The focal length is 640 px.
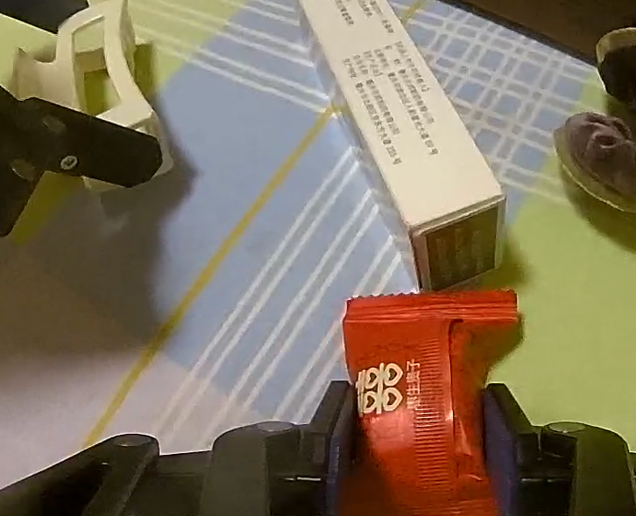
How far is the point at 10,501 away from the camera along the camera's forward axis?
73mm

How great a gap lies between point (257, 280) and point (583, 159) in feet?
0.340

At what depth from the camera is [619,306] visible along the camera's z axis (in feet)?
0.575

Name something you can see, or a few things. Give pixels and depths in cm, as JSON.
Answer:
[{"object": "long white medicine carton", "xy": [394, 111], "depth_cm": 17.4}, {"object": "red sachet", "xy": [420, 417], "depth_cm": 13.3}]

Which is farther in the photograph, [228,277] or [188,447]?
[228,277]

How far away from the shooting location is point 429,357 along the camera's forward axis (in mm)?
140

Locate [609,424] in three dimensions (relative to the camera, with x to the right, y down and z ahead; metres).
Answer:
(0.077, 0.046, 0.160)

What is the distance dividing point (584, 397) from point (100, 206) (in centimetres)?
17.4

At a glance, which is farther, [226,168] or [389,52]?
[226,168]

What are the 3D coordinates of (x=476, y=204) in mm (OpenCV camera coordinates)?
(38, -13, 156)

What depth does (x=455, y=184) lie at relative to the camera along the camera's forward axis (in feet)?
0.523

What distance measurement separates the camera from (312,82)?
0.238 metres

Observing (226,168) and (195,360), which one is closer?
(195,360)

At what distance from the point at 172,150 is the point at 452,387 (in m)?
0.146

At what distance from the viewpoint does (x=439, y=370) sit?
137 millimetres

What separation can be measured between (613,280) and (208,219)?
131 mm

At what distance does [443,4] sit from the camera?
24.6cm

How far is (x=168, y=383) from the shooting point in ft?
0.625
